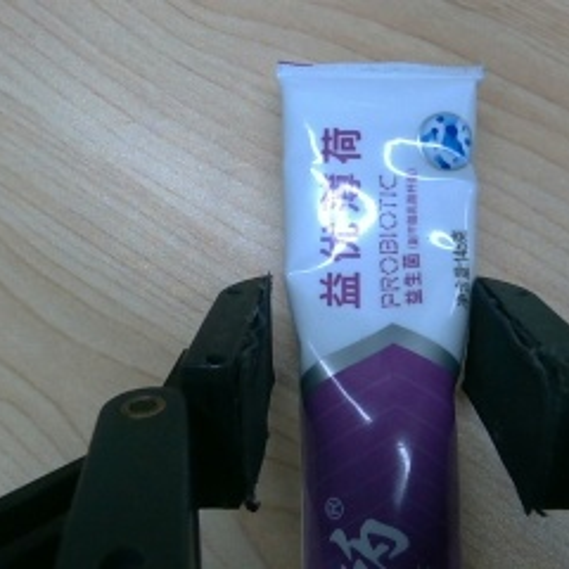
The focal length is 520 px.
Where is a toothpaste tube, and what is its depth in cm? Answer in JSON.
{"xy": [378, 117], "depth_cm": 10.6}
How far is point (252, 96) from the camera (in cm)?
12.9
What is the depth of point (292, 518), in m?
0.11
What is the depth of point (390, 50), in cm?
13.2
